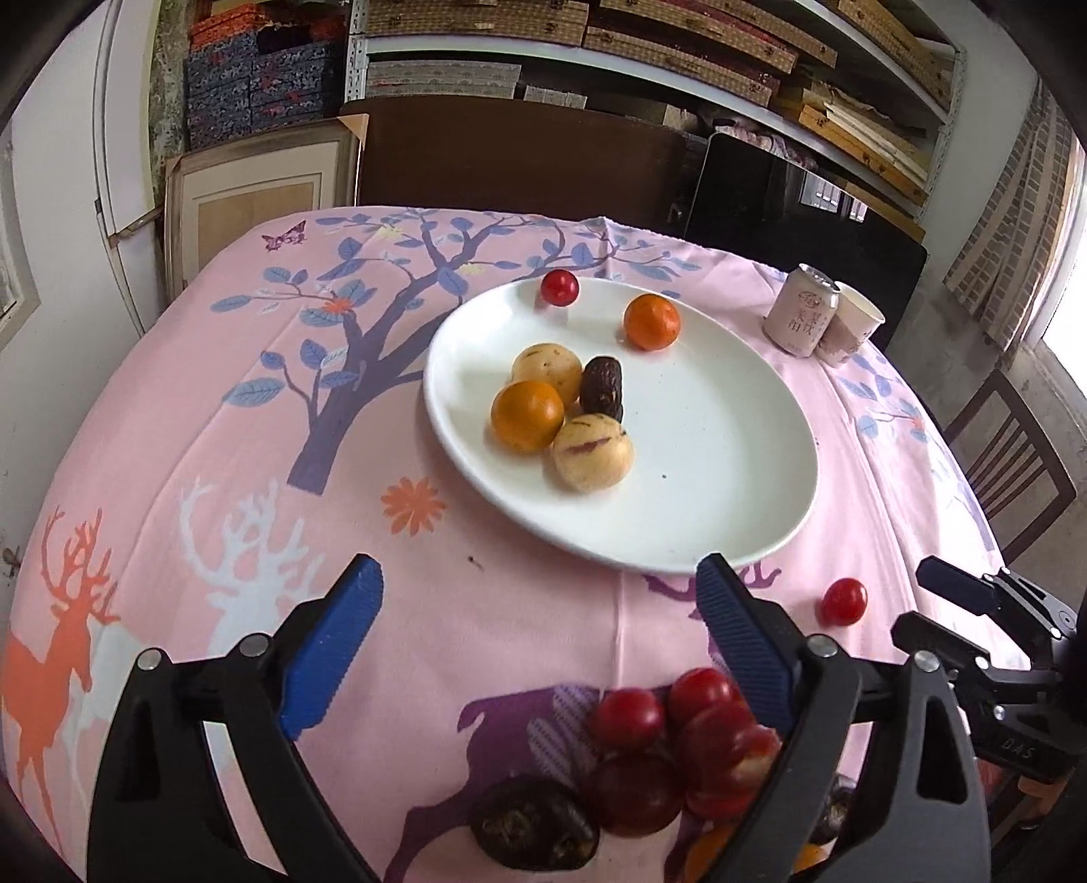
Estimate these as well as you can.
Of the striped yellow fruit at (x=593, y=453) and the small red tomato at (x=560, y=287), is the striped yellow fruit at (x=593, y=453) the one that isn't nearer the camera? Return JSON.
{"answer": "no"}

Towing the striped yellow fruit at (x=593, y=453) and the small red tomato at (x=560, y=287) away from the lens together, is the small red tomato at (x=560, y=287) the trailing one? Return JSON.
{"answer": "no"}

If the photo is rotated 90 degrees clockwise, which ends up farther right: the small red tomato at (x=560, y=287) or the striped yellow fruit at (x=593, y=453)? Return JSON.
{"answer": "the small red tomato"}

